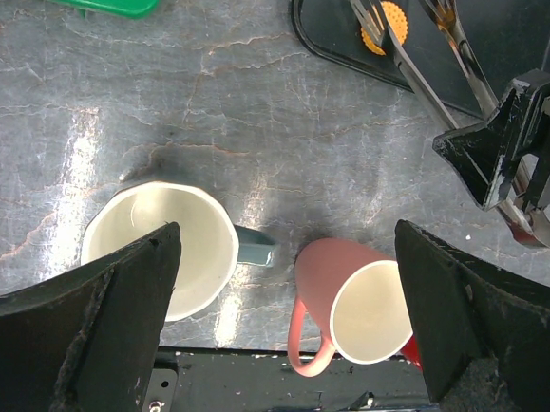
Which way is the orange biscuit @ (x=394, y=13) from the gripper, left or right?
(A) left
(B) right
B
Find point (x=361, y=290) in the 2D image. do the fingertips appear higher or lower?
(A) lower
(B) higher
B
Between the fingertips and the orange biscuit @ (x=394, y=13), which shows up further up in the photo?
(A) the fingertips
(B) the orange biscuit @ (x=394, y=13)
B
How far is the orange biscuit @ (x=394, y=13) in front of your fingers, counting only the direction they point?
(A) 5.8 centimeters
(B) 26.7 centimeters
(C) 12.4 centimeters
B
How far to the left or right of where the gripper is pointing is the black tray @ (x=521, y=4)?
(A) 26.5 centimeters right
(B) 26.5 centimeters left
A
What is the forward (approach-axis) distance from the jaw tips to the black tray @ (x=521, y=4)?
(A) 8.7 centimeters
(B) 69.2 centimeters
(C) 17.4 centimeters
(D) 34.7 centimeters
D
